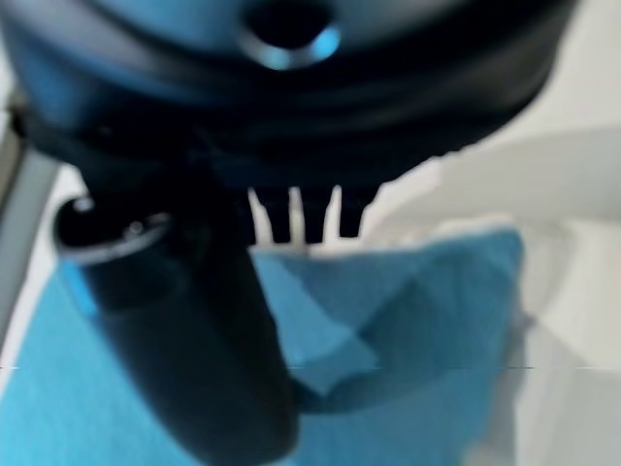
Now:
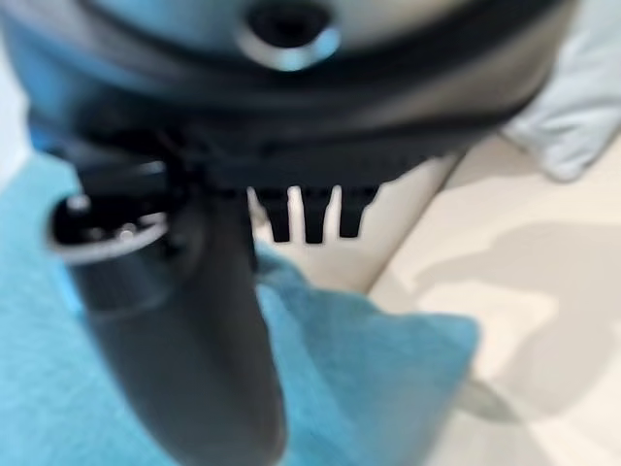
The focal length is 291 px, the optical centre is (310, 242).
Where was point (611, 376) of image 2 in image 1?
out of view
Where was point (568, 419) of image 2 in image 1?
out of view
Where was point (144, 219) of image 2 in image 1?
on the gripper
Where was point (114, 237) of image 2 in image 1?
on the gripper
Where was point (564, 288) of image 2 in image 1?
out of view
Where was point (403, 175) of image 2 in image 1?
on the gripper
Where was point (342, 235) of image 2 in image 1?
on the gripper
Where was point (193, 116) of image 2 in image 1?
on the gripper
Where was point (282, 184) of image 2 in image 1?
on the gripper
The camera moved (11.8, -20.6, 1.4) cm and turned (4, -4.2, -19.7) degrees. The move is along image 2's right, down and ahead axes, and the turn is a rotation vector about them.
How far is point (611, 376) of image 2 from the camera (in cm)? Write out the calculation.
Same point in image 1: out of view, so can't triangulate
Depth ≈ 17.7 cm
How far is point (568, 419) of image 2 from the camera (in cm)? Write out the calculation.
Same point in image 1: out of view, so can't triangulate
Depth ≈ 18.1 cm
